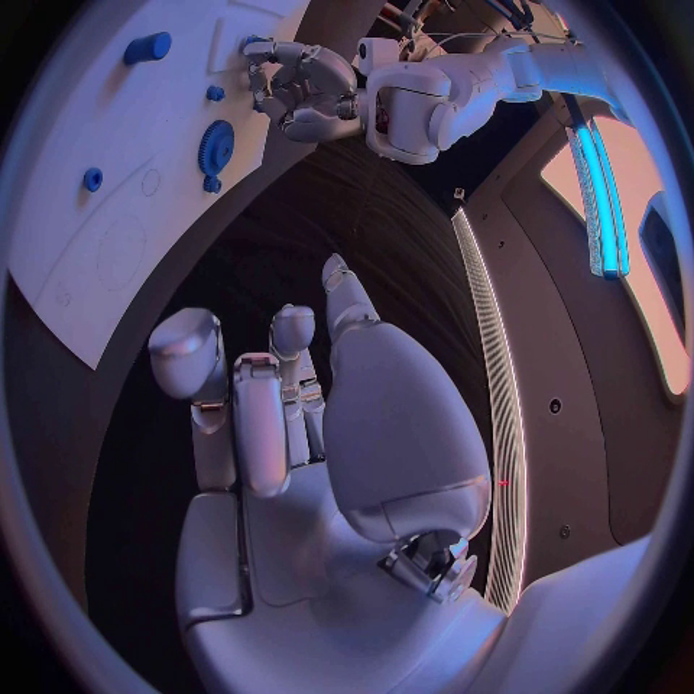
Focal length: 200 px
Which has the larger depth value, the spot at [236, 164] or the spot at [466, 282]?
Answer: spot at [466, 282]
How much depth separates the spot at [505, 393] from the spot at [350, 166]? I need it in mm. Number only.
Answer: 300
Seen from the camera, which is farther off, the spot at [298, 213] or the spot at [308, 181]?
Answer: spot at [308, 181]
